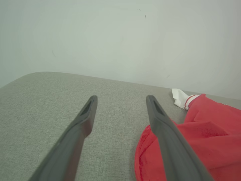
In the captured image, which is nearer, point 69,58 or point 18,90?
point 18,90

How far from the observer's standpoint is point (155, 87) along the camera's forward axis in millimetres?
443

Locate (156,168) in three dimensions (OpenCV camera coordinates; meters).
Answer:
(0.053, 0.115, 0.170)

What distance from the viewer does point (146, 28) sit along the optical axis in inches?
21.07

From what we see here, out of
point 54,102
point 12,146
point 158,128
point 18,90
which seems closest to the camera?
point 158,128

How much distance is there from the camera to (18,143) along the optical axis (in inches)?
7.19

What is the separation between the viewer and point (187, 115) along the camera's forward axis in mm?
298

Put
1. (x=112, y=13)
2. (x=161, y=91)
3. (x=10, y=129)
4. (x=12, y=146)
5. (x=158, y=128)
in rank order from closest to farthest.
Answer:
(x=158, y=128)
(x=12, y=146)
(x=10, y=129)
(x=161, y=91)
(x=112, y=13)

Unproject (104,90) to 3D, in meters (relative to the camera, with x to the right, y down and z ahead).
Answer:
(-0.046, 0.000, 0.359)

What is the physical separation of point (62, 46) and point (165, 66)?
506 millimetres

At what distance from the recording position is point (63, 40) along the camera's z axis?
554 mm

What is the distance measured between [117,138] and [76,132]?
0.162 metres

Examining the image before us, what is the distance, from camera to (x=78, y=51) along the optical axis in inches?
22.64

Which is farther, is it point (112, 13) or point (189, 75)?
point (189, 75)

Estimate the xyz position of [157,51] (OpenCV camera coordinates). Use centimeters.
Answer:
(17.5, -18.7, 57.6)

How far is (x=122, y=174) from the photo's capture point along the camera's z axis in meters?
0.169

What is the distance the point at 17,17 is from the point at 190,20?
0.752 metres

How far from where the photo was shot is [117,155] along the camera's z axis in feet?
0.624

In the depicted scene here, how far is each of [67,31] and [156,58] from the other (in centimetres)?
42.7

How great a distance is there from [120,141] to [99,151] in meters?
0.041

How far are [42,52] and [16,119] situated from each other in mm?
458

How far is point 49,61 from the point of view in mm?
594

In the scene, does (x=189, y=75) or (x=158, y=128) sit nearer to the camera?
(x=158, y=128)
